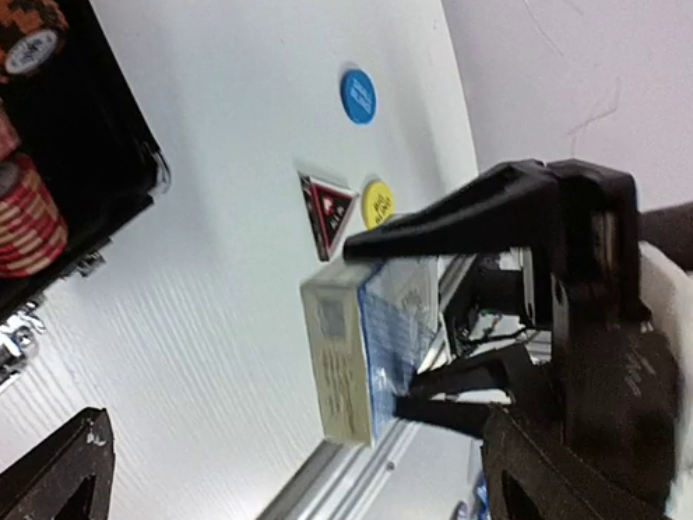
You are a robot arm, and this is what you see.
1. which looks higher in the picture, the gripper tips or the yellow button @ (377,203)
The yellow button @ (377,203)
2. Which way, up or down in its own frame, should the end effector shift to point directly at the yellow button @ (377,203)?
down
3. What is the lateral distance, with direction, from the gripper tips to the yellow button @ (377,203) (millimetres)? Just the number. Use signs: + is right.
+70
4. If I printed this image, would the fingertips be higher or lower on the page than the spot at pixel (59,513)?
Higher
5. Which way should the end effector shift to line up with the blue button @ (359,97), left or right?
right
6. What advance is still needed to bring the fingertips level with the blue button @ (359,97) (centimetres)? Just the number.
35.4
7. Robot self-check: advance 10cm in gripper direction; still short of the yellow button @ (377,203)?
Yes
